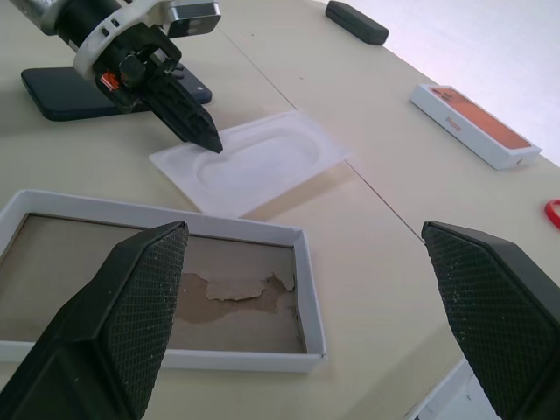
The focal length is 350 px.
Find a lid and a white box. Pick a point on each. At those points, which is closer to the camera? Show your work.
Lid: pixel (271, 153), depth ~ 35.2 cm
White box: pixel (486, 136), depth ~ 50.0 cm
Comparison: 35.2 < 50.0
Closer to the camera: lid
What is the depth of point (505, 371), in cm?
6.6
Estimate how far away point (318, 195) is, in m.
0.329
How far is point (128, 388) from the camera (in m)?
0.063
